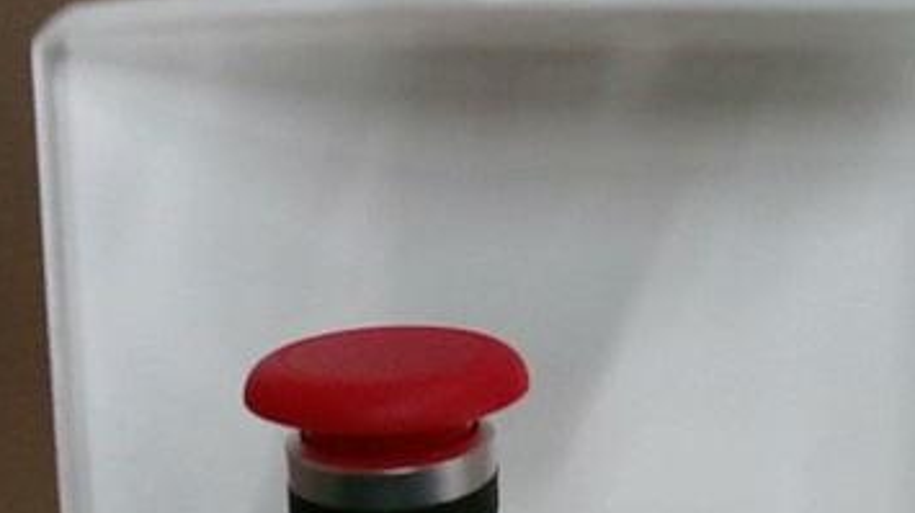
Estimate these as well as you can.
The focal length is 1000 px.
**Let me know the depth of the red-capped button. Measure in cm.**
around 13 centimeters

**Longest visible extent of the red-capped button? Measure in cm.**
around 4 centimeters

